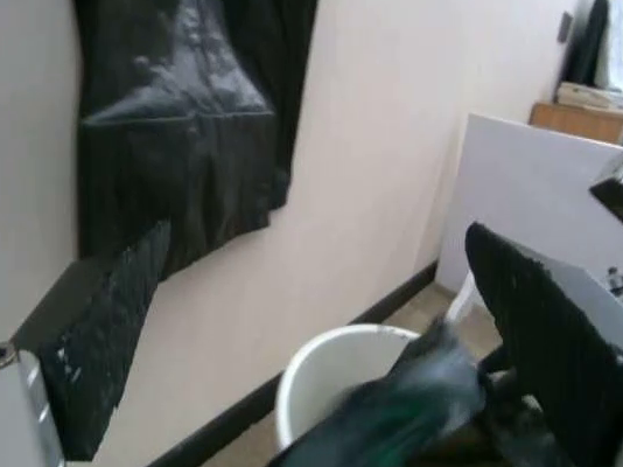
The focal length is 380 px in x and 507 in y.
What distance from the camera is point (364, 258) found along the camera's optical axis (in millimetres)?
907

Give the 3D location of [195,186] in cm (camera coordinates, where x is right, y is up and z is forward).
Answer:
(-12.5, 3.8, 40.0)

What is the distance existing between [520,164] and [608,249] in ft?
0.82

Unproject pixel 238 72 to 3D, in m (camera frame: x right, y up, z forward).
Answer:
(-0.087, 0.145, 0.449)

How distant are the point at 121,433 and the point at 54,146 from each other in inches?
11.68

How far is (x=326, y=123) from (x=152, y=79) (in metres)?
0.38

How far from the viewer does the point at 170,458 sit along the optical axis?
0.56 metres

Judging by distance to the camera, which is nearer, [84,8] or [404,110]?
[84,8]

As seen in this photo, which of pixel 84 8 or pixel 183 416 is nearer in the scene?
pixel 84 8

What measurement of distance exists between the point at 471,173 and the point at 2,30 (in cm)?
112.6

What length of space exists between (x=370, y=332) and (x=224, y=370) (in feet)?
0.88

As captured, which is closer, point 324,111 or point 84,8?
point 84,8

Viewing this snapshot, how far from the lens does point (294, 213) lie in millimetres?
658

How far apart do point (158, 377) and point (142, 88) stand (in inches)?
12.55

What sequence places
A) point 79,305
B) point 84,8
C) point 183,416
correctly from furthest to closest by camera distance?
point 183,416 → point 84,8 → point 79,305

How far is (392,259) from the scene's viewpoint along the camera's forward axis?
102.9 centimetres

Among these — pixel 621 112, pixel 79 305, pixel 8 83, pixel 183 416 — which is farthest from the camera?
pixel 621 112

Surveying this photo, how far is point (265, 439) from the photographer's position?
2.217 feet

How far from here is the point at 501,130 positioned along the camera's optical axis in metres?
1.08

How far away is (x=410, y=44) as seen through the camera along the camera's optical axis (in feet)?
2.71

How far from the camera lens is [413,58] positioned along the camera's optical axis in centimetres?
85.0

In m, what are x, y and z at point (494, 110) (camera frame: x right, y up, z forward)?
(0.655, 0.332, 1.398)

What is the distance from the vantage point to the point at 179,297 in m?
0.51
